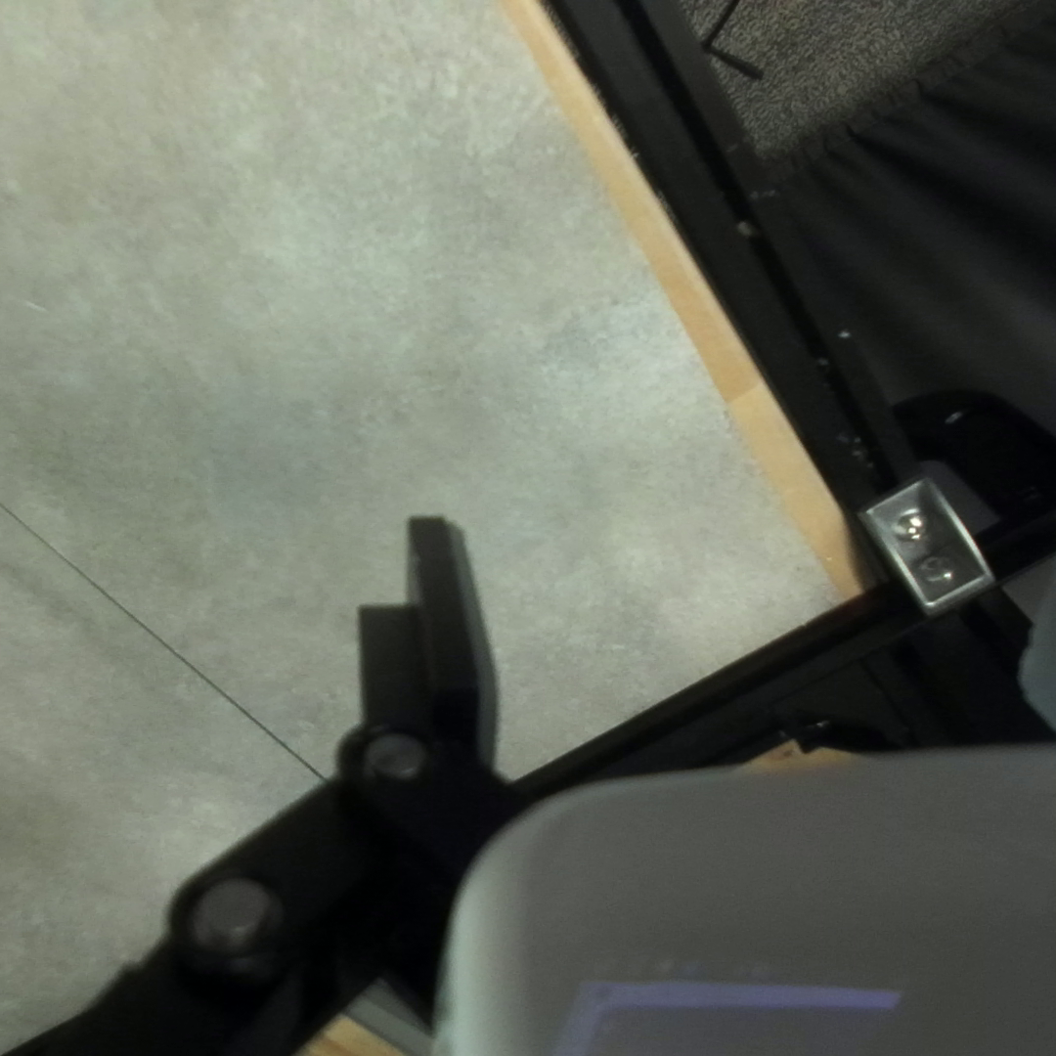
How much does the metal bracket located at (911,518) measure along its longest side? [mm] 34 millimeters
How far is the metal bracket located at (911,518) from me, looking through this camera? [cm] 28.2 centimeters
